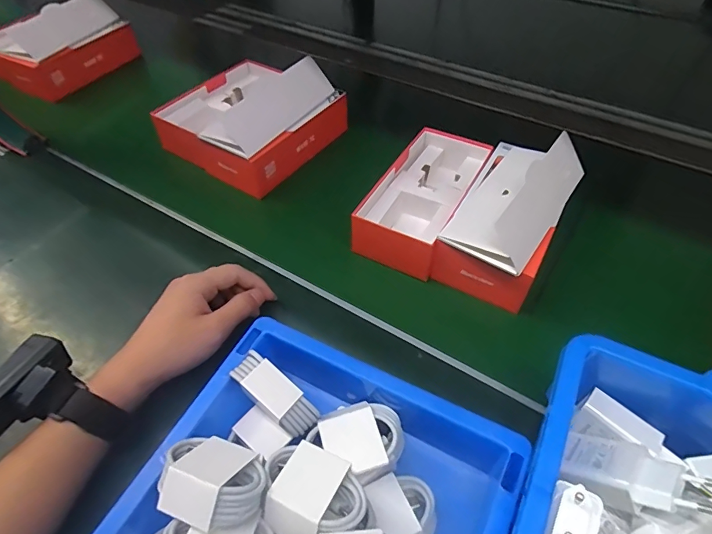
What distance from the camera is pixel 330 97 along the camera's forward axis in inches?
22.99

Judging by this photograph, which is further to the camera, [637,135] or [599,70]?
[599,70]

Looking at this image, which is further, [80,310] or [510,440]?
[80,310]

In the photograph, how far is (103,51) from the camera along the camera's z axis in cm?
74.7

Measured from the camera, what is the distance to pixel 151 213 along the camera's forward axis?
0.525 m

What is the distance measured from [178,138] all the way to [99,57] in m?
0.309

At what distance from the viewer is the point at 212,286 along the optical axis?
0.388 metres

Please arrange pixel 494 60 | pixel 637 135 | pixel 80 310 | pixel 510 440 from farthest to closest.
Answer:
pixel 494 60
pixel 637 135
pixel 80 310
pixel 510 440

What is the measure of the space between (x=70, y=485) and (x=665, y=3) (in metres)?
1.282

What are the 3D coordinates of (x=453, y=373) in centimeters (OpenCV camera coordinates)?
(8.4, 9.1, 38.6)

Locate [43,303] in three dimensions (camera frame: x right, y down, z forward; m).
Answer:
(-0.308, 0.036, 0.445)

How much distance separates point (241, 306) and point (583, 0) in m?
1.095

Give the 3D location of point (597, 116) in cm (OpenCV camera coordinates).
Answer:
(34.8, -21.8, 65.1)

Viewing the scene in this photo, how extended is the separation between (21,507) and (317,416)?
206 millimetres

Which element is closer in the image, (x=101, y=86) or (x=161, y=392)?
(x=161, y=392)

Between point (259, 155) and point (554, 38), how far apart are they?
3.057 feet

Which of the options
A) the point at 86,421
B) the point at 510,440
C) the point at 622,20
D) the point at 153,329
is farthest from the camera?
the point at 622,20

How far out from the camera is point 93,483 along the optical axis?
330 mm

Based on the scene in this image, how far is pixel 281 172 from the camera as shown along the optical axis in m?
0.554

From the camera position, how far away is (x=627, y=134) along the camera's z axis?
24.48 inches

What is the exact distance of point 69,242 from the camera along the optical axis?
19.58 inches

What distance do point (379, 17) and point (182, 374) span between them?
1.226m

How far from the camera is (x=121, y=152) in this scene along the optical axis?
0.624 metres
